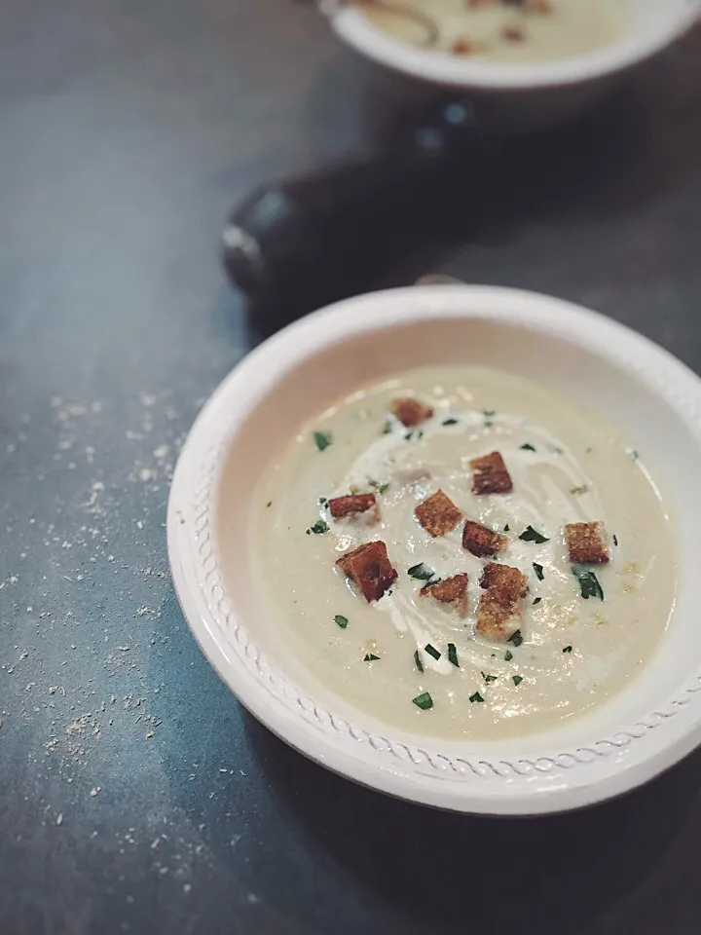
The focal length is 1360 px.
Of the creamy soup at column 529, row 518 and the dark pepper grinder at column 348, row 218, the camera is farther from the dark pepper grinder.
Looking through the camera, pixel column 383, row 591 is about 46.7 centimeters away.
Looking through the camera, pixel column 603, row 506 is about 49.5 centimeters away.
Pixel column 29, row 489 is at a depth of 54.2 centimeters.
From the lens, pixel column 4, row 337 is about 60.1 centimeters away.
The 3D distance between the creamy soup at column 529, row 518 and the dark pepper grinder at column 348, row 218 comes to 18.7 centimeters.
